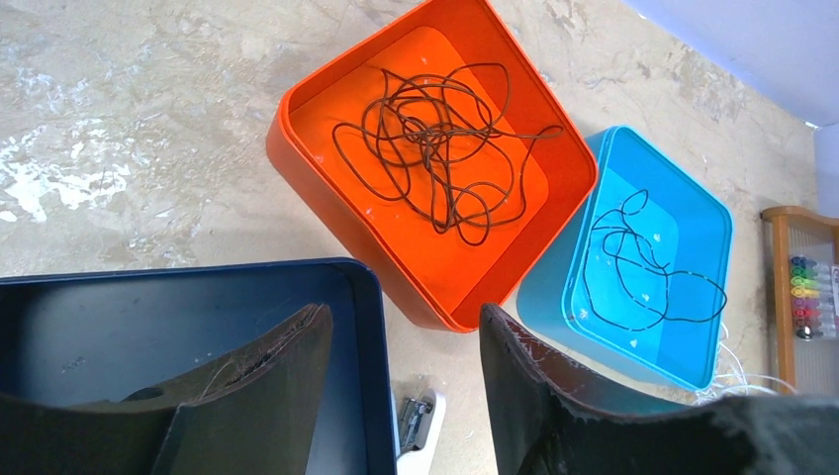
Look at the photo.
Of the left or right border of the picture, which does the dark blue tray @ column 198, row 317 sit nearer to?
left
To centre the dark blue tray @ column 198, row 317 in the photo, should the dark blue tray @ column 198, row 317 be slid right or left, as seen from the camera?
right
